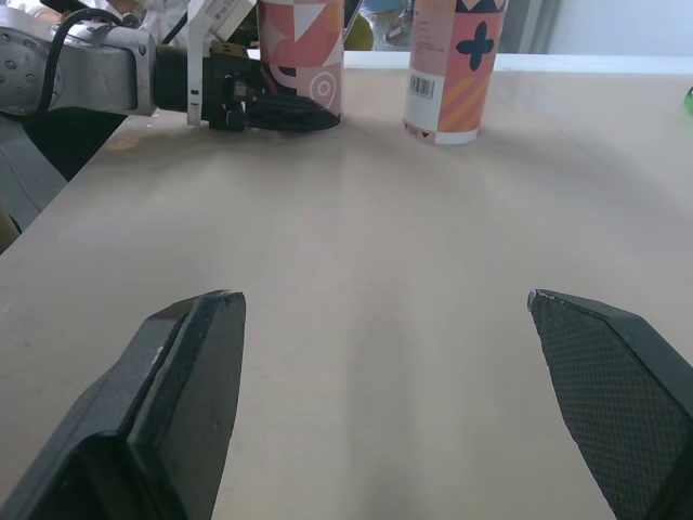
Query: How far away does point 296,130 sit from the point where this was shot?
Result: 37.4 centimetres.
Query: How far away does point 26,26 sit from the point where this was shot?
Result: 29.1 centimetres.
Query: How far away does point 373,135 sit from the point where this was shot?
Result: 38.3 centimetres.
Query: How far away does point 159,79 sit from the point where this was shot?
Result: 33.6 centimetres.
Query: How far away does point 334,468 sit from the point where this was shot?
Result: 14.8 centimetres.
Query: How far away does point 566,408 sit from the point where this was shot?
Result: 8.8 centimetres.
